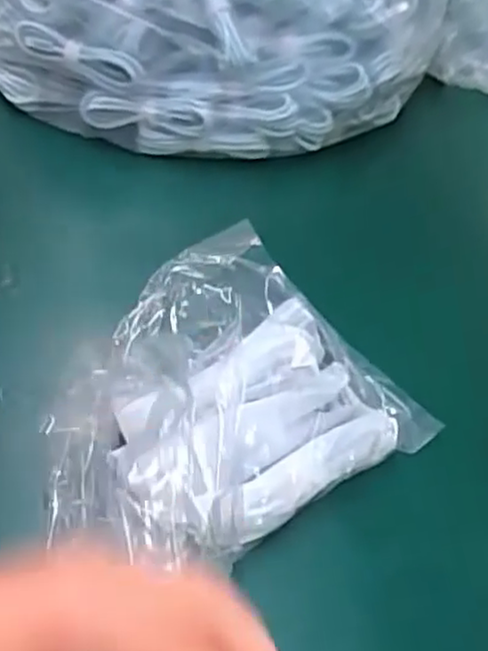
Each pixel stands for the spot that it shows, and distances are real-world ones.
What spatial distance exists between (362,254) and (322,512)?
13.26 inches

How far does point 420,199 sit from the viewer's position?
0.71m

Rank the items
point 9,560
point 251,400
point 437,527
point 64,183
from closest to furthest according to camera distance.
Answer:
point 9,560 → point 251,400 → point 64,183 → point 437,527

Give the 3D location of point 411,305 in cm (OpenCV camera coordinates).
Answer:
(18.1, -2.1, 79.0)

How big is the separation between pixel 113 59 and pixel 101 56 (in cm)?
1.4

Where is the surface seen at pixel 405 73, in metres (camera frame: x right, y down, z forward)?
(0.138, -0.220, 0.628)

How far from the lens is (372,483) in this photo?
34.41 inches

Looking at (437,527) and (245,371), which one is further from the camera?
(437,527)

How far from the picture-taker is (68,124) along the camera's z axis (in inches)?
23.88

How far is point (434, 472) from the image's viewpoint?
86.4 centimetres

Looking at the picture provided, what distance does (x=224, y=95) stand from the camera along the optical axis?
0.57m

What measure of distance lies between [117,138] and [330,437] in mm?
332

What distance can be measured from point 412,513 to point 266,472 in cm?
52.5

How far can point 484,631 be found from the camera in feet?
2.79

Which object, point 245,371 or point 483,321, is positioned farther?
point 483,321

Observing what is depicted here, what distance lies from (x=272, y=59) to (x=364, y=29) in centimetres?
8.0

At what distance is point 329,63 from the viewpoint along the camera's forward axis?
0.60m

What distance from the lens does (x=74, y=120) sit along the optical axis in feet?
1.97

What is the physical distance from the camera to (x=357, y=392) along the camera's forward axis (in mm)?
457

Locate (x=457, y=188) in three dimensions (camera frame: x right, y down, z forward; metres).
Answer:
(0.207, -0.134, 0.713)

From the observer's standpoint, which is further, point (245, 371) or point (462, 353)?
point (462, 353)

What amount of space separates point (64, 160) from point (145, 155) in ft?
0.27

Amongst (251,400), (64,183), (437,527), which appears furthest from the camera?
(437,527)
